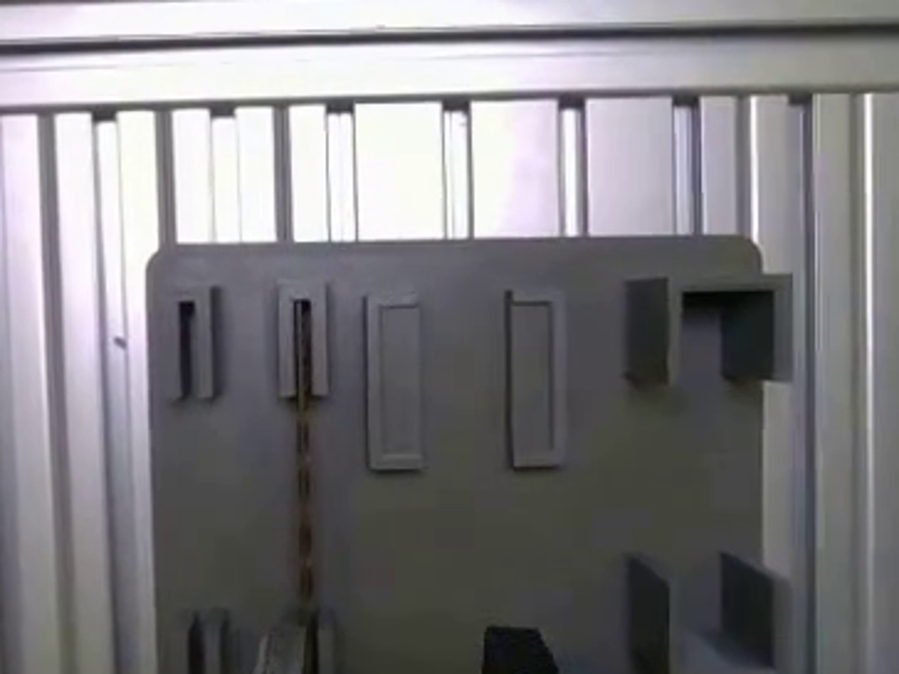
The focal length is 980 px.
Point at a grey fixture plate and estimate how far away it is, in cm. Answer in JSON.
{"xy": [532, 418], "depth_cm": 32.0}
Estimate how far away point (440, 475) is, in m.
0.33
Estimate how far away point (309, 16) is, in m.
0.33
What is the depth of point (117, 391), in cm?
33.3
